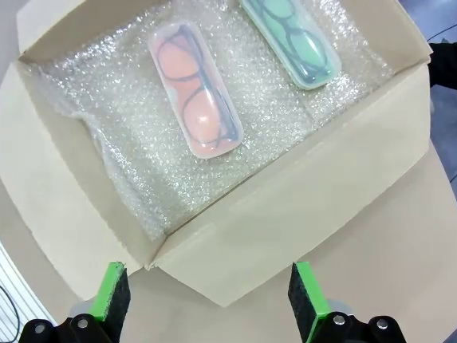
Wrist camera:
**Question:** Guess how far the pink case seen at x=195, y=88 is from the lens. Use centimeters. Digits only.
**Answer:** 31.2

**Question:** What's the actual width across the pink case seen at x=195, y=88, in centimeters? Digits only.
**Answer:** 6.5

